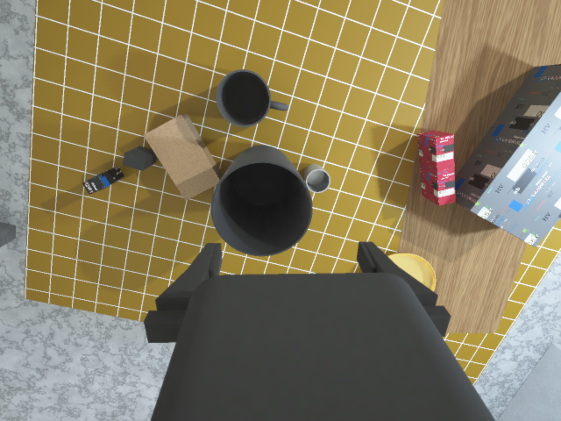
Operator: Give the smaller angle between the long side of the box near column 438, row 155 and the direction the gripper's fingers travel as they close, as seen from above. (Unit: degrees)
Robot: 77 deg
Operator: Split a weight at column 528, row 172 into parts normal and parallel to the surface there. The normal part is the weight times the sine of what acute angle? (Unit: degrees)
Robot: 90 deg
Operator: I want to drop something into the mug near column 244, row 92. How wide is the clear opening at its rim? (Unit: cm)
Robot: 7 cm
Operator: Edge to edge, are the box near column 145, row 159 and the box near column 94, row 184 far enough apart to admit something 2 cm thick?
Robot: Yes
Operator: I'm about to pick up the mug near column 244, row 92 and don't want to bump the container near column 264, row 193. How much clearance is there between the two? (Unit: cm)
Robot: 3 cm
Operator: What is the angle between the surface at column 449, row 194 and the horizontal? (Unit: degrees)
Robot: 0 deg
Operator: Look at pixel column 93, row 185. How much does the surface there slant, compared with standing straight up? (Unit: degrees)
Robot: 89 deg
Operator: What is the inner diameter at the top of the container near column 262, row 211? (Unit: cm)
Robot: 12 cm
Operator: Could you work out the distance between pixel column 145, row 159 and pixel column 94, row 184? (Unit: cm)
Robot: 9 cm
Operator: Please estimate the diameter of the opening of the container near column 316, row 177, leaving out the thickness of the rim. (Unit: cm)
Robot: 4 cm
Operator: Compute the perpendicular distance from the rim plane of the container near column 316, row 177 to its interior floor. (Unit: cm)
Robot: 4 cm
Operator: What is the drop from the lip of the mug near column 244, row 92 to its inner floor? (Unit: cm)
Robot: 8 cm
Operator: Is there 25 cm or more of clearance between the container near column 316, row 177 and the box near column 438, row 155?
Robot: No
